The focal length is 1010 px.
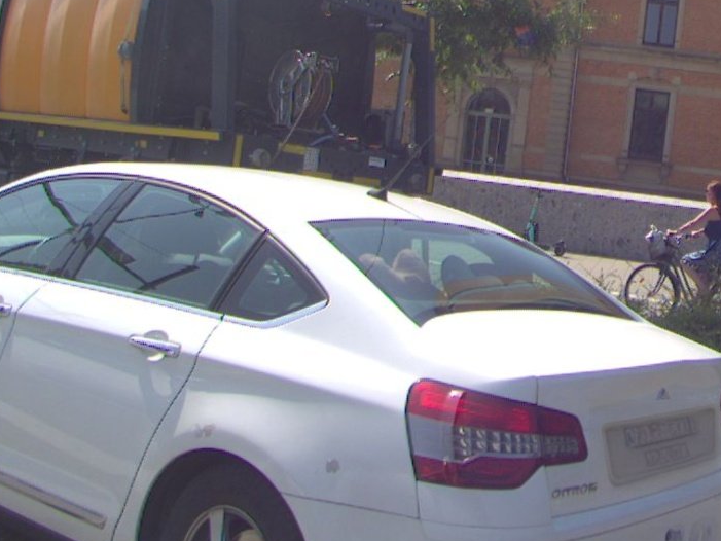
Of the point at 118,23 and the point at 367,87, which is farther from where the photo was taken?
the point at 367,87

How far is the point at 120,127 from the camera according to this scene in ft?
28.0

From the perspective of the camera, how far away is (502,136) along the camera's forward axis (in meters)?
44.6

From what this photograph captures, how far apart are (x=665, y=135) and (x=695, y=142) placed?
1.19 meters

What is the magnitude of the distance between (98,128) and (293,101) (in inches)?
64.7

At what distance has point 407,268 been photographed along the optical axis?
132 inches

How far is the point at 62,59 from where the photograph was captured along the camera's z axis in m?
9.21

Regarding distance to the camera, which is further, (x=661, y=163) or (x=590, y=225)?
(x=661, y=163)

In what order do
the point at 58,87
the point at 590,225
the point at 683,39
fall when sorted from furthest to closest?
the point at 683,39 > the point at 590,225 > the point at 58,87

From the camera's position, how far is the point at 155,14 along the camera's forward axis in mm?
8236

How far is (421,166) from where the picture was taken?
895cm

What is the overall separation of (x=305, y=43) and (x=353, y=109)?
774 millimetres

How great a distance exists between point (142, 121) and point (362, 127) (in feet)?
7.07

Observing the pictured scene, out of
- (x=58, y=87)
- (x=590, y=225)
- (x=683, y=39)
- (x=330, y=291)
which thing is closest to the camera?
(x=330, y=291)

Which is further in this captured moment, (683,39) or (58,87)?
(683,39)

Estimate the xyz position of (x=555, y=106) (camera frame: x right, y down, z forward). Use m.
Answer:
(7.32, -5.95, 37.71)

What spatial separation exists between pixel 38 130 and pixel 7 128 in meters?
0.62

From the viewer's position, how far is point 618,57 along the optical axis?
3758 centimetres

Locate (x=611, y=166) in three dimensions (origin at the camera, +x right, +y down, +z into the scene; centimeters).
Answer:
(956, -382, 3799)

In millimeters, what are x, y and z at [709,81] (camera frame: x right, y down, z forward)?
(13132, -6897, 36657)

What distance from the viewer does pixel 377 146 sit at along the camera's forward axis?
8.93 metres

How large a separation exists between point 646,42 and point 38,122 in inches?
1455

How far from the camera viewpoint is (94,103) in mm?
8895
